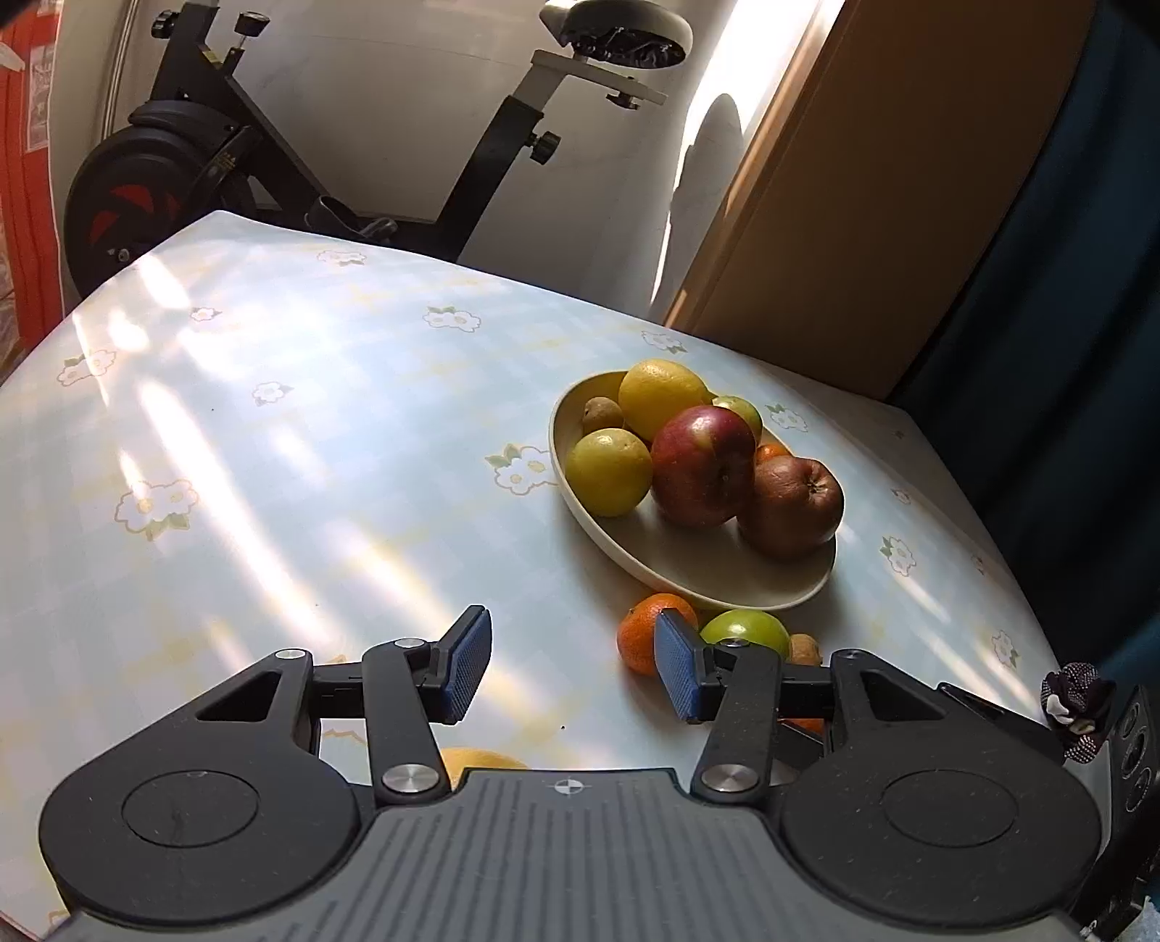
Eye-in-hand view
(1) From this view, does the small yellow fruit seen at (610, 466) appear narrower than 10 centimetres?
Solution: Yes
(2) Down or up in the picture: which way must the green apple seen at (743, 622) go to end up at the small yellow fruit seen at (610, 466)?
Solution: up
